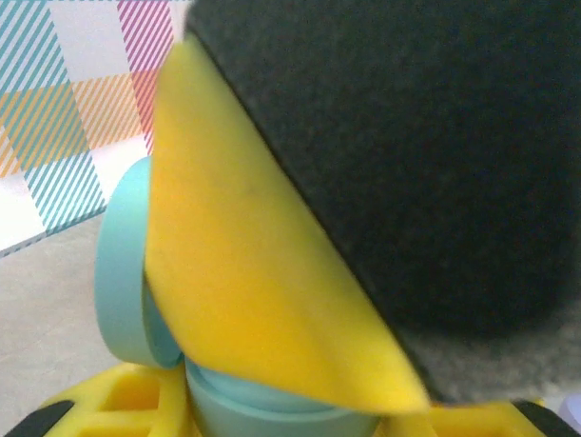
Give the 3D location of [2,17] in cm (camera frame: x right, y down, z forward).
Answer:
(-30.3, -21.1, 38.7)

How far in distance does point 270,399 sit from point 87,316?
34.4 centimetres

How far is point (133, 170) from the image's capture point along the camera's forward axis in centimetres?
6.0

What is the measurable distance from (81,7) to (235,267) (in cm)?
54.5

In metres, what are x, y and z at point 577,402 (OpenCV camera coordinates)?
(0.200, 0.128, 0.259)

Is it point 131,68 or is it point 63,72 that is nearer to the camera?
point 63,72

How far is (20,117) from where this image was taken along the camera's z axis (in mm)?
422

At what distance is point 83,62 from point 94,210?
0.650ft

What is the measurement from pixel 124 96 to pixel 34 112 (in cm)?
12.2

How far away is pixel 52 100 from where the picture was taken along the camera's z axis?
446 mm

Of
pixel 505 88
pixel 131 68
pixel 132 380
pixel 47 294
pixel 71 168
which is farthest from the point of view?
pixel 131 68

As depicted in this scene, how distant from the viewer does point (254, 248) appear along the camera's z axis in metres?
0.04

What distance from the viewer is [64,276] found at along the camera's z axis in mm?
390

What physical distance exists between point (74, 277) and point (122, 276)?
398 millimetres

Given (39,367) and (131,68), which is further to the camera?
(131,68)

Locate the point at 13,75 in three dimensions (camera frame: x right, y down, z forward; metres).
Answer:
(-0.307, -0.158, 0.407)

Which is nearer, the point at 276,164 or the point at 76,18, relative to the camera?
the point at 276,164

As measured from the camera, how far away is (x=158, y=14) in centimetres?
53.8

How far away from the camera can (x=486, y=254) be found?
0.097ft

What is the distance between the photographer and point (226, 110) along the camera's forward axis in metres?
0.04

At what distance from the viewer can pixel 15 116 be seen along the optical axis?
1.370ft

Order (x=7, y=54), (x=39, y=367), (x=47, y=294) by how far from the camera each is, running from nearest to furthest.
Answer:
(x=39, y=367) → (x=47, y=294) → (x=7, y=54)

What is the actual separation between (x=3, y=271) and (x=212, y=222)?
18.60 inches
